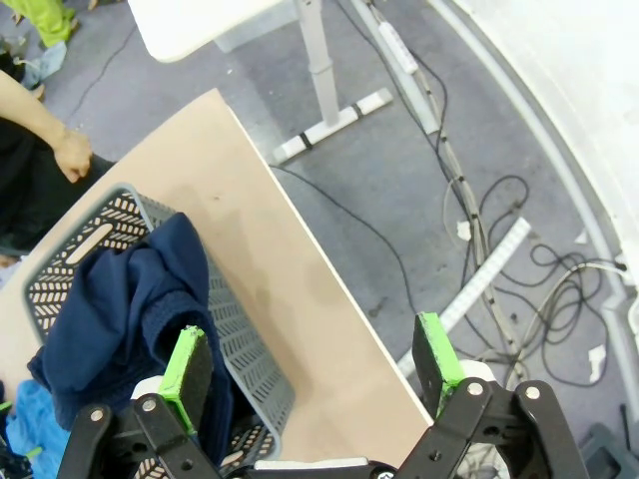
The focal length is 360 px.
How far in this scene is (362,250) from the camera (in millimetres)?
1286

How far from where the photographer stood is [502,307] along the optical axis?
1208mm

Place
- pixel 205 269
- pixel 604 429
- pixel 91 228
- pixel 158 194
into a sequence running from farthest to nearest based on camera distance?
pixel 604 429 > pixel 158 194 > pixel 91 228 > pixel 205 269

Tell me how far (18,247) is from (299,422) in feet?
2.319

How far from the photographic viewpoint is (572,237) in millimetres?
1180

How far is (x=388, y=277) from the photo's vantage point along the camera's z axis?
1.271m

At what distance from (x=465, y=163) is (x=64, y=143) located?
4.110 ft

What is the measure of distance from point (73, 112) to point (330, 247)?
1513 millimetres

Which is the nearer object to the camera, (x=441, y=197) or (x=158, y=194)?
(x=158, y=194)

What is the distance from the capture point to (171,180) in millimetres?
445

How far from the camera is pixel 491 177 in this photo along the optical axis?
48.77 inches

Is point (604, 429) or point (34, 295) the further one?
point (604, 429)

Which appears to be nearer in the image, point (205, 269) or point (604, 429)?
point (205, 269)

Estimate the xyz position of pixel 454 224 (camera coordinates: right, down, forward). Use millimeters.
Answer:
(489, -90, 1250)

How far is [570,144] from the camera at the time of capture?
1113 mm

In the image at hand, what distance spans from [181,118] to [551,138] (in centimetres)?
135.4

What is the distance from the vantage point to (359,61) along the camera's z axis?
1.326 meters

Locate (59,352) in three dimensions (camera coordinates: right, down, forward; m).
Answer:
(-0.200, 0.080, 0.223)

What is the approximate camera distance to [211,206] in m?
0.436

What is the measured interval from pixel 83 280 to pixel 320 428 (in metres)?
0.311

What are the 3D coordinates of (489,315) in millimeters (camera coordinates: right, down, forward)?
(619, 242, 1209)

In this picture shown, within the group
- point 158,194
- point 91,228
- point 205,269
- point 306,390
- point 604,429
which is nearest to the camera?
point 205,269

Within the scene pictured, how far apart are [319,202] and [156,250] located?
3.452 feet
